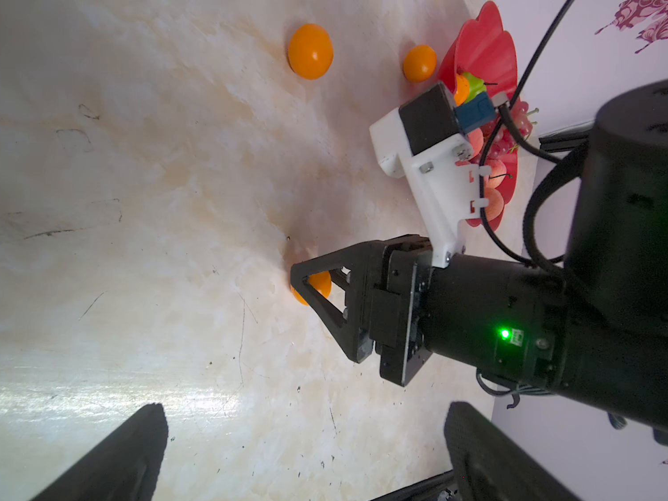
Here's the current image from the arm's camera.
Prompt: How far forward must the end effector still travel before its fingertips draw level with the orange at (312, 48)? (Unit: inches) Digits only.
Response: 7.3

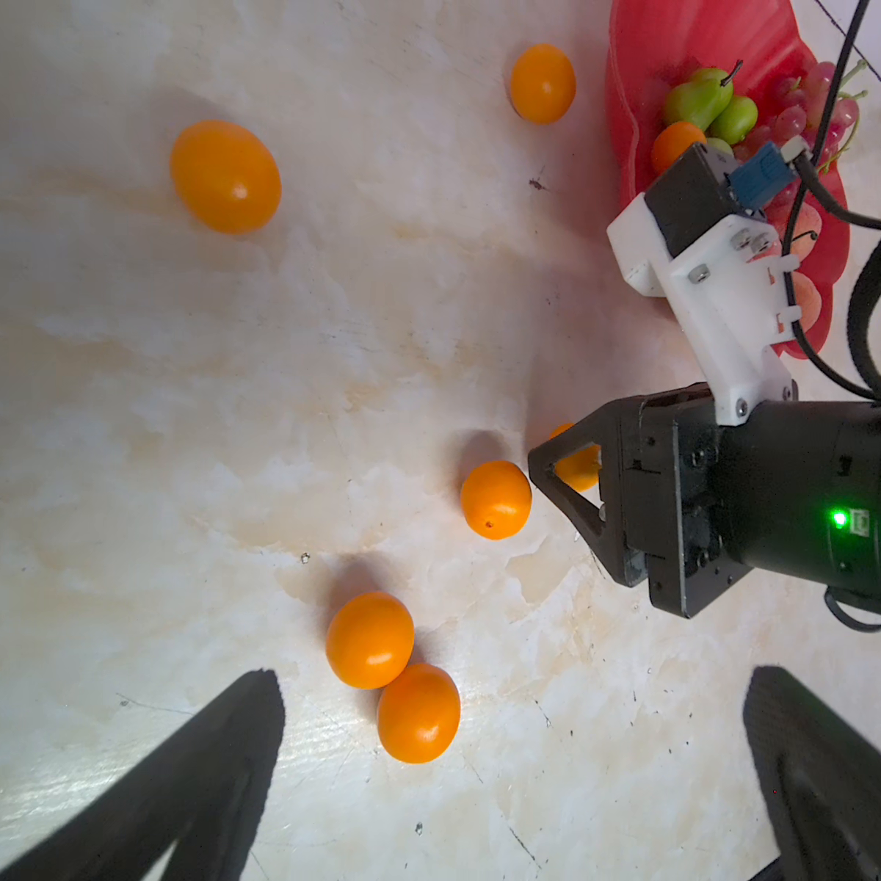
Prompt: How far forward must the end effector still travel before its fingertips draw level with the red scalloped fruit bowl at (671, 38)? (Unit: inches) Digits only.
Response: 12.6

